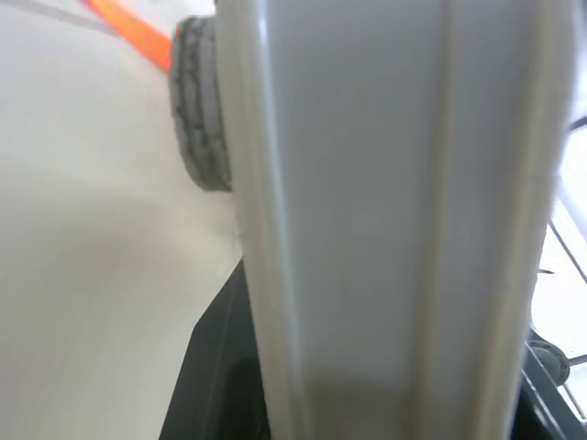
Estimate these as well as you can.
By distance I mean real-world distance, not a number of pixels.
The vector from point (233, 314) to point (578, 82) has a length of 6.0 centimeters.
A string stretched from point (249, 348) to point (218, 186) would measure 2.7 centimeters.
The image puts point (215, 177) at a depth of 5.6 centimeters.
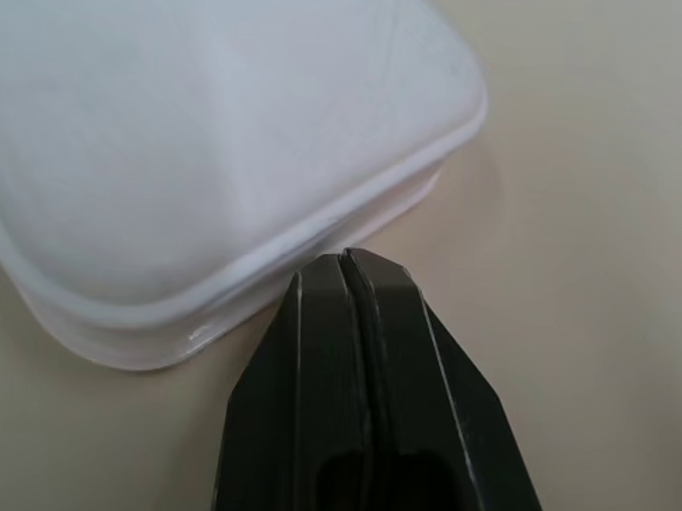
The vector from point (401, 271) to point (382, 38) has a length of 4.8 centimeters.
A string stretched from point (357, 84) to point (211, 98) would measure 2.4 centimeters.
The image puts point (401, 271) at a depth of 7.3 centimeters.
